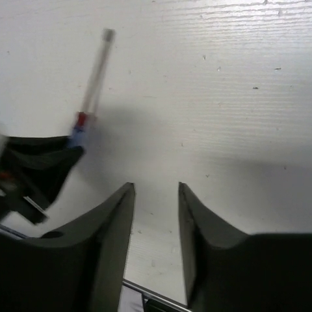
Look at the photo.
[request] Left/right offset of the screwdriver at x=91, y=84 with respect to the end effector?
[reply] Left by 8.2cm.
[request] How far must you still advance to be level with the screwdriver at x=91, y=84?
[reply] 17.0cm.
